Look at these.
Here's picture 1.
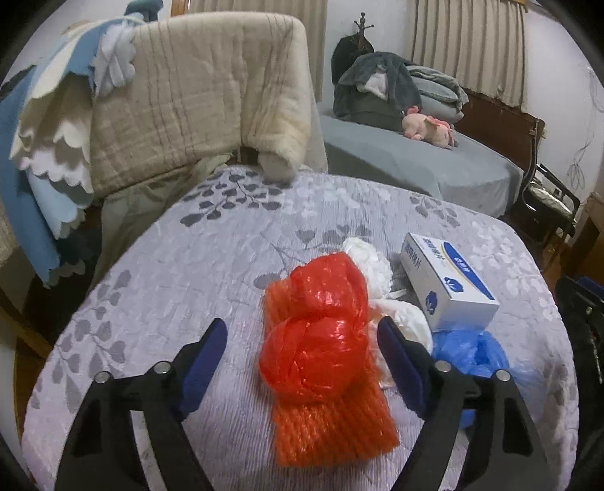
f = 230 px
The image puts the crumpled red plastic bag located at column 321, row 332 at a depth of 10.2 centimetres.
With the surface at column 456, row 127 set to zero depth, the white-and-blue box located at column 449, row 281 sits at -161.2 centimetres.
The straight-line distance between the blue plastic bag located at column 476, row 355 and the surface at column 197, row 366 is 16.2 centimetres.
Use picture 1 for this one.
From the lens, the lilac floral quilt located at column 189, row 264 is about 20.2 centimetres away.
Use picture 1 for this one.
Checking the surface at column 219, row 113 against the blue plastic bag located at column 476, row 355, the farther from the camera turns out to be the surface at column 219, row 113.
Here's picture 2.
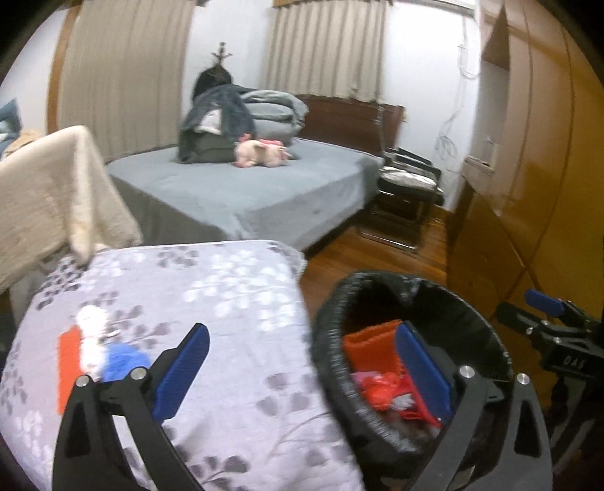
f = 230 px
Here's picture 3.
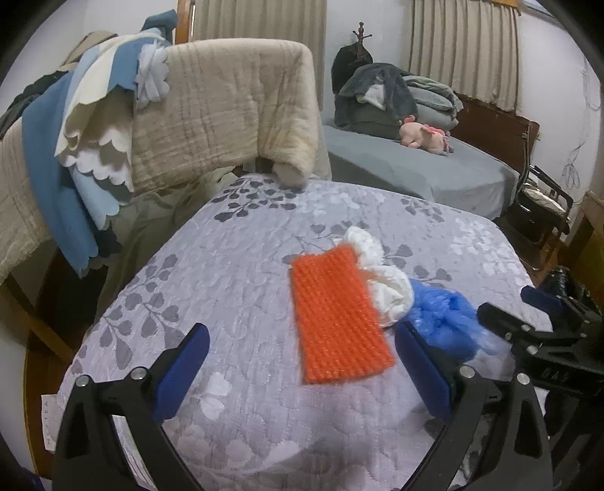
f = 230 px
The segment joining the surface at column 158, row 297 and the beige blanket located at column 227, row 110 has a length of 33.8 centimetres.
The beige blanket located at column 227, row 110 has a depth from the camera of 34.2 centimetres.
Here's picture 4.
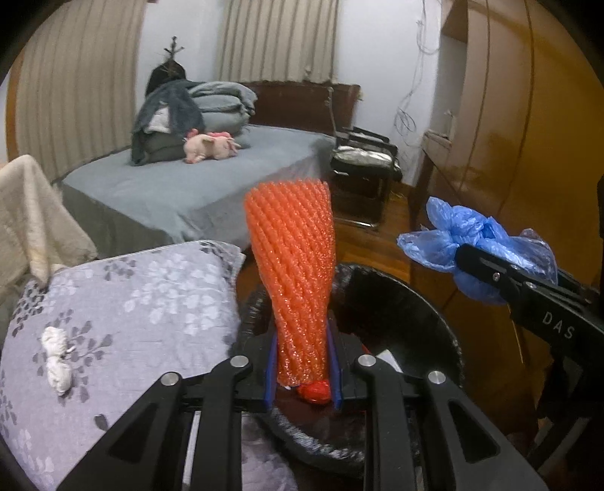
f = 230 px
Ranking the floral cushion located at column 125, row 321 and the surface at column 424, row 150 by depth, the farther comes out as the surface at column 424, row 150.
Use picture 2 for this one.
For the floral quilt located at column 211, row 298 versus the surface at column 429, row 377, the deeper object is the floral quilt located at column 211, row 298.
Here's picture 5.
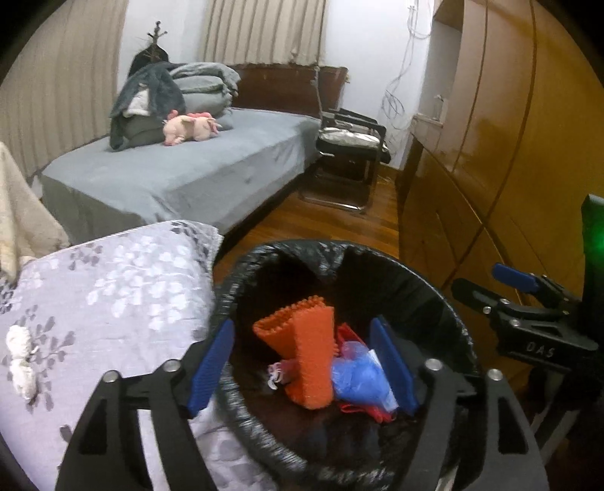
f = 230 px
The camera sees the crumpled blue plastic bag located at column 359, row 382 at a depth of 27.7 centimetres.
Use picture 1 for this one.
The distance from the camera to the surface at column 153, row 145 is 27.3 centimetres.
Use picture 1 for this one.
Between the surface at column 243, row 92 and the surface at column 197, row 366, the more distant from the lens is the surface at column 243, row 92.
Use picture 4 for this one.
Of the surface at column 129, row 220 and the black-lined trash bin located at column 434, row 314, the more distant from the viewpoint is the surface at column 129, row 220.
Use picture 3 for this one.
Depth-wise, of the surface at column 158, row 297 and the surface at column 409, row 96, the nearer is the surface at column 158, row 297.
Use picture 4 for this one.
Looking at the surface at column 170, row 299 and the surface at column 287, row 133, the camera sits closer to the surface at column 170, row 299.
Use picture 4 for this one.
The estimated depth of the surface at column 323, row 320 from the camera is 10.2 centimetres.
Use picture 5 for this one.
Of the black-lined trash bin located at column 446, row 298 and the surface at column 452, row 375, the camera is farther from the black-lined trash bin located at column 446, row 298.
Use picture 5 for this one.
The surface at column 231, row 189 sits 88.8 centimetres from the camera.
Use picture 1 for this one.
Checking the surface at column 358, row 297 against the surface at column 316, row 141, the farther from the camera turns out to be the surface at column 316, row 141.
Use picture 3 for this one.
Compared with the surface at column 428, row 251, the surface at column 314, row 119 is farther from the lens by 7.7 centimetres.
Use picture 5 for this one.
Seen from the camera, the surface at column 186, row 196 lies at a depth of 66.1 centimetres.
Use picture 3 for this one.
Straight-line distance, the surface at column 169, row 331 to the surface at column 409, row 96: 157.4 centimetres.
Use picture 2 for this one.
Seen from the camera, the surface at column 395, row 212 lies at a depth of 199.6 centimetres.
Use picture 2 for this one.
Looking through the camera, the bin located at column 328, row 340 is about 26.1 centimetres away.
